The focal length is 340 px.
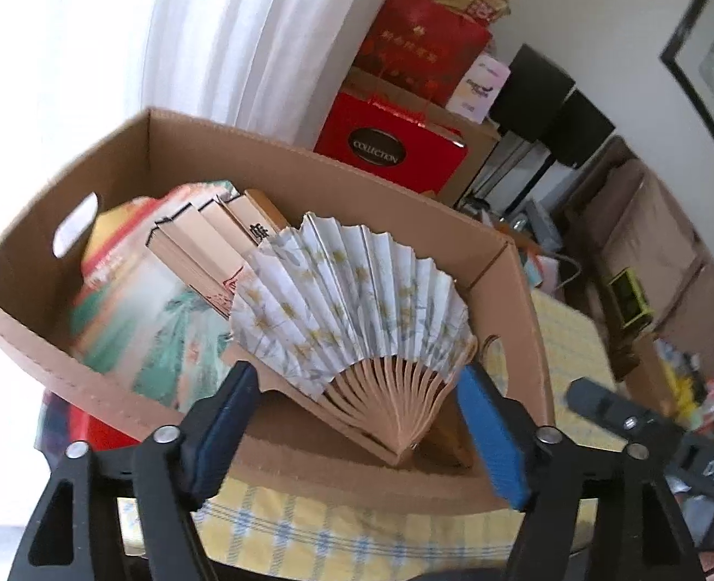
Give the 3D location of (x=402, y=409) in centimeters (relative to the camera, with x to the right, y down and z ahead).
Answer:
(3.0, 8.0, 21.5)

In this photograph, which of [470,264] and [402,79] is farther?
[402,79]

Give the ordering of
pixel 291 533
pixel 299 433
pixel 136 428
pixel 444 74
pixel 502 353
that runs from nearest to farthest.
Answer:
1. pixel 136 428
2. pixel 291 533
3. pixel 299 433
4. pixel 502 353
5. pixel 444 74

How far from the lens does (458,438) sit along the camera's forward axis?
25.6 cm

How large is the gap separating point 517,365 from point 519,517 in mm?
161

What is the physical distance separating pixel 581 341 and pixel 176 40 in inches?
25.87

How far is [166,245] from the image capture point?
184 millimetres

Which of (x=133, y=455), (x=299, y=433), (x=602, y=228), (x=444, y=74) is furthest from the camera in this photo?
(x=602, y=228)

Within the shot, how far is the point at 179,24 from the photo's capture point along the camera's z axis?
0.572 feet

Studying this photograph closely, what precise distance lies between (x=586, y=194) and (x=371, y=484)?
128.1 cm

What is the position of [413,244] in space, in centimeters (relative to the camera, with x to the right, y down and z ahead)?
(5.3, -4.3, 31.2)

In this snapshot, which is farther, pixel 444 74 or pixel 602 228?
pixel 602 228

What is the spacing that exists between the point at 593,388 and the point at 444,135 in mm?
567

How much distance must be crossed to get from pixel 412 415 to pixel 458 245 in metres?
0.166

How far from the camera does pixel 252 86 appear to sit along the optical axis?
24.7cm

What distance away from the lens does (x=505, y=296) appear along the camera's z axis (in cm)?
28.1

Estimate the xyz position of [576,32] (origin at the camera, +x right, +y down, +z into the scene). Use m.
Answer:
(0.688, -0.793, 0.639)

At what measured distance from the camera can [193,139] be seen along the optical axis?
0.253 meters

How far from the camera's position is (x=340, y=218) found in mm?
302

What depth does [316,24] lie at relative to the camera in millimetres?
208

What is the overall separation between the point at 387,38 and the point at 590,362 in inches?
27.07

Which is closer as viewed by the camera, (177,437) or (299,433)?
(177,437)

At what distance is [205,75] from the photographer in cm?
22.1
